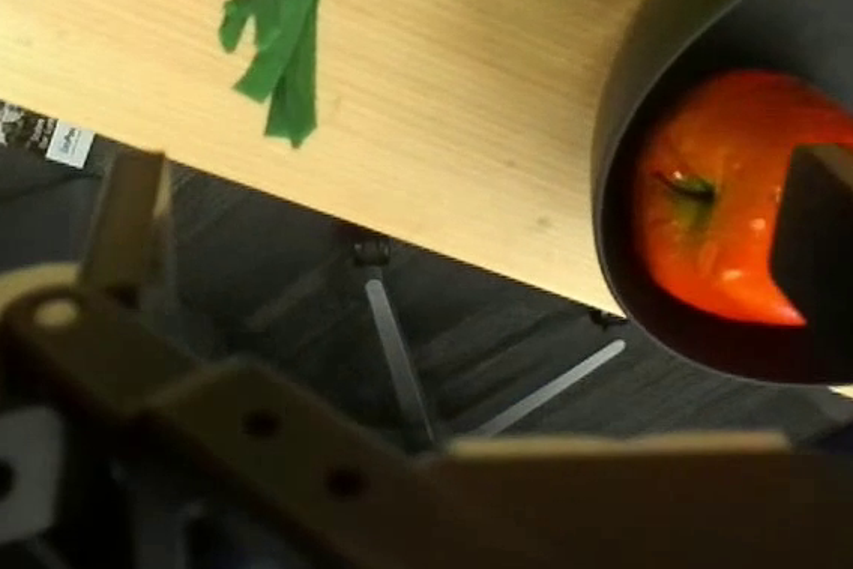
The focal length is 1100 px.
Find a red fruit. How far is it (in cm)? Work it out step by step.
Pixel: (712, 164)
Endpoints: (671, 295), (830, 101)
Size in pixels = √((830 - 671)² + (295 - 101)²) = 251 px
True size ≈ 7.2 cm
Depth = focal length · true size / size in pixels = 1100 · 7.2 / 251 = 31.6 cm
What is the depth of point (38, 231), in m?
1.445
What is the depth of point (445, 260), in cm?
160.5
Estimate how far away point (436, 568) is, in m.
0.073
